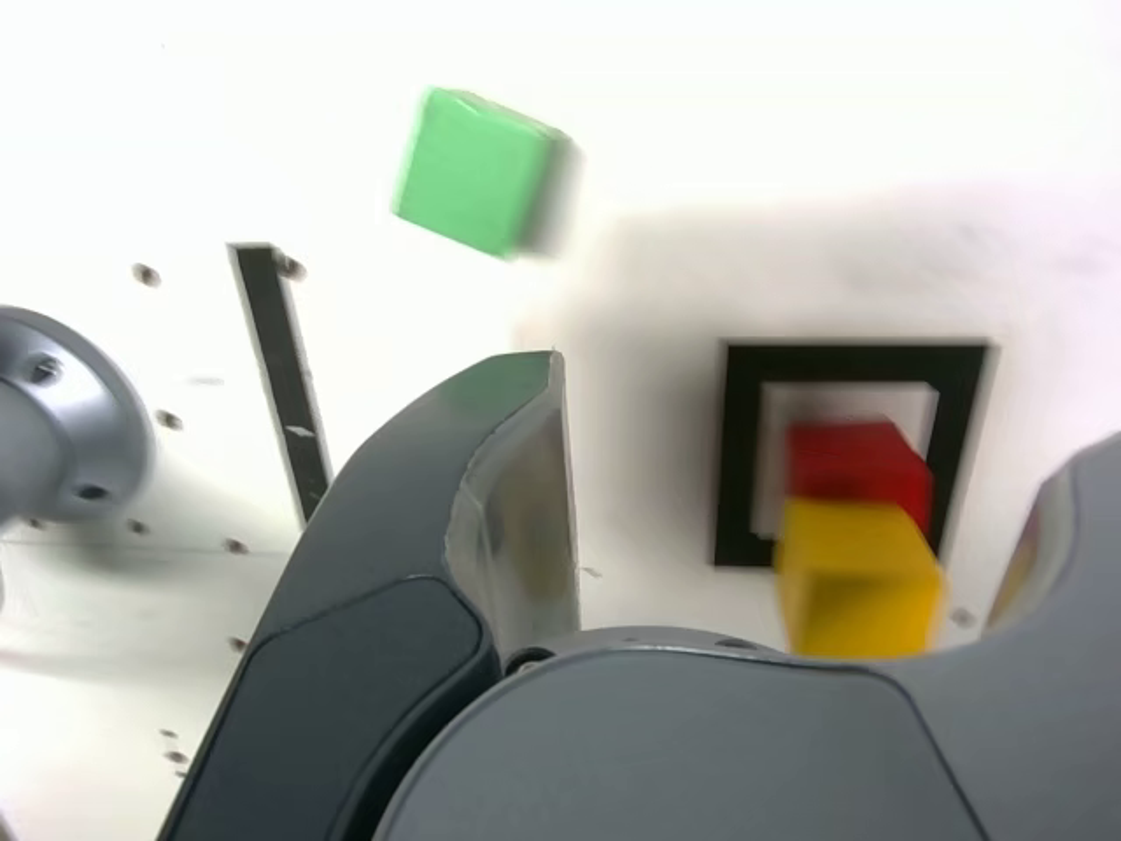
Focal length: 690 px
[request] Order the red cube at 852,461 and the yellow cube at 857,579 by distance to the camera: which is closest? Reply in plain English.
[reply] It looks like the yellow cube is nearer.
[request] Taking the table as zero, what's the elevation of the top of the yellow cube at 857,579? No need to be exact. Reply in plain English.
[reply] It reaches 8 cm.
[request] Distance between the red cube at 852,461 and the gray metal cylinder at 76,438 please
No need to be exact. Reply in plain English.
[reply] It comes to 32 cm.
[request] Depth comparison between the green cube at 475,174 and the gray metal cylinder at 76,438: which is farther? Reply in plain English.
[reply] The gray metal cylinder, I'd say.
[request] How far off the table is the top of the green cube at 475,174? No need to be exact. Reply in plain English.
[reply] Its top is 4 cm up.
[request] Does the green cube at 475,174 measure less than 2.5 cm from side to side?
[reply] no
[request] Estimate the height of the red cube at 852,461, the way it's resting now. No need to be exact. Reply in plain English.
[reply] Its top is 4 cm up.
